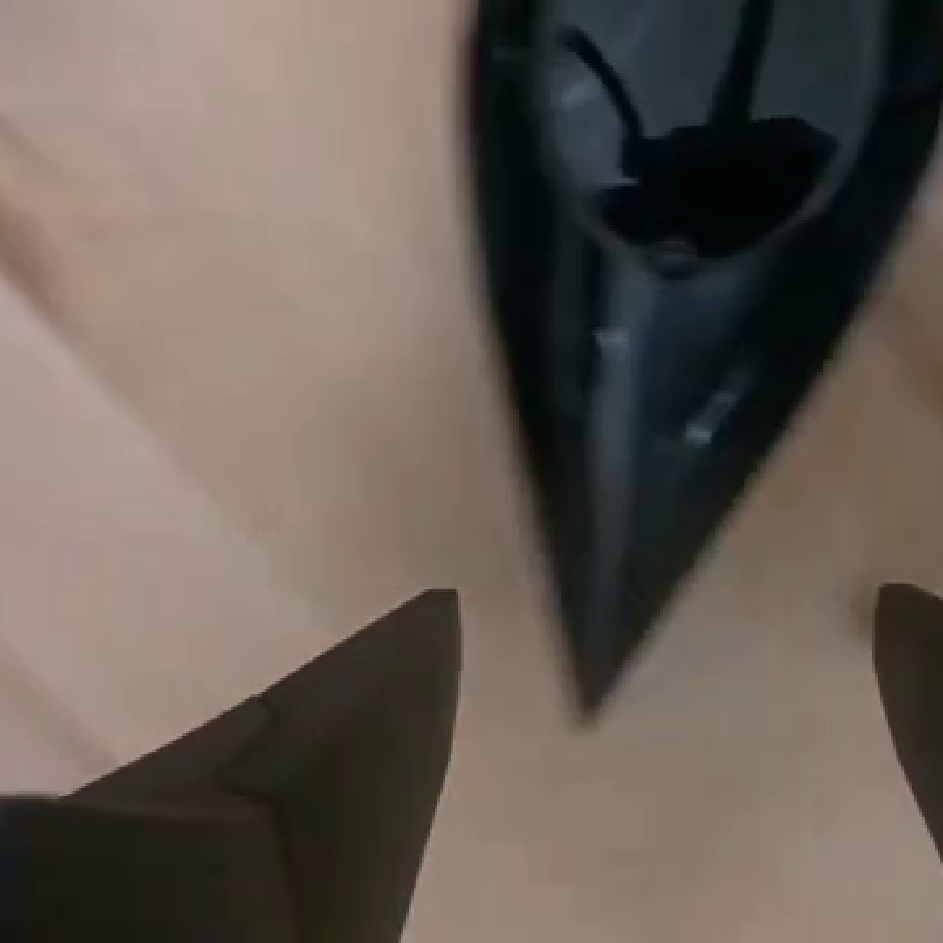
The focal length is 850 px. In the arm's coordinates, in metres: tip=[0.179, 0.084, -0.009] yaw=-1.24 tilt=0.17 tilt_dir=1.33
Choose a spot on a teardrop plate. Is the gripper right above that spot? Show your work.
Teardrop plate: pixel (682, 239)
Spot straight below the gripper: (679, 608)
Error right in the image: about 0.000 m
Error up in the image: about 0.047 m
Image right, in the arm's axes = (cos(yaw), sin(yaw)) = (cos(-1.24), sin(-1.24)) = (0.325, -0.946)
Image up, in the arm's axes = (-sin(yaw), cos(yaw)) = (0.946, 0.325)
Move = error right * image right + error up * image up = 0.000 * (0.325, -0.946) + 0.047 * (0.946, 0.325) = (0.044, 0.015) m
Target = tip + move = (0.179, 0.084) + (0.044, 0.015) = (0.223, 0.099) m
Length of the move = sqrt(0.044^2 + 0.015^2) = 0.046 m
Lined up (within 0.02 m)? 0.046 >= 0.02, so no
